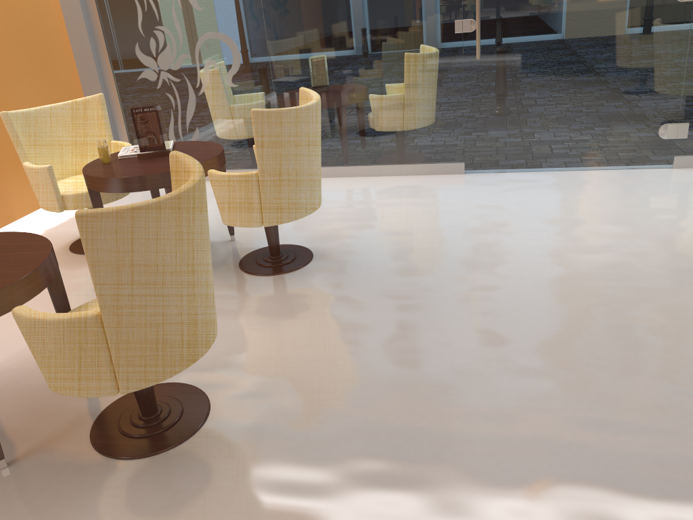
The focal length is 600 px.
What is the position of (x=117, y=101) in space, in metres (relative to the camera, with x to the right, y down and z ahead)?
(-2.15, -1.49, 5.64)

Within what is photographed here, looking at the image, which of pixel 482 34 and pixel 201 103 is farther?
pixel 201 103

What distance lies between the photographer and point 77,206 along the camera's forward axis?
13.3 ft

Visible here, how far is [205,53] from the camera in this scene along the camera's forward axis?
5275mm

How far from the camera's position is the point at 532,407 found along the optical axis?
230 cm

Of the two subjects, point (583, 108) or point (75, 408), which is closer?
point (75, 408)

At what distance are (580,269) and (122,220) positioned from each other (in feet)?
8.24

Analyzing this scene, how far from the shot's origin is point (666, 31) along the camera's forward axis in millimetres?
4435

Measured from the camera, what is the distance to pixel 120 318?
1.89 meters

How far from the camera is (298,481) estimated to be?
206 centimetres

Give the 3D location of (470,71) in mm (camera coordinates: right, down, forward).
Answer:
(1004, -1524, 4852)

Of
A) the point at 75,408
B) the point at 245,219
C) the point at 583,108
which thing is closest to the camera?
the point at 75,408

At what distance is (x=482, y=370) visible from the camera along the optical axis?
8.39 ft

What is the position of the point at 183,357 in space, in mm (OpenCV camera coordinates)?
(-571, 340, 2098)

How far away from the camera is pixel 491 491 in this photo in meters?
1.95

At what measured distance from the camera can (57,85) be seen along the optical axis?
17.3 feet

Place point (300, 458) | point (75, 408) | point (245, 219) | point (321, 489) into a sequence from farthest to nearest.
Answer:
point (245, 219), point (75, 408), point (300, 458), point (321, 489)

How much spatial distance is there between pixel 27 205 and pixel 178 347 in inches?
142

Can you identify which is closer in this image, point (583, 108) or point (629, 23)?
point (629, 23)

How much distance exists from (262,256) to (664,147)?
3313mm

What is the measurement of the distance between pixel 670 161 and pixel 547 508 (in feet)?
12.7

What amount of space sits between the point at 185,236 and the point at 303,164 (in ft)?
4.87

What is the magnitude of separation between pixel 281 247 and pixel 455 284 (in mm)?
1270
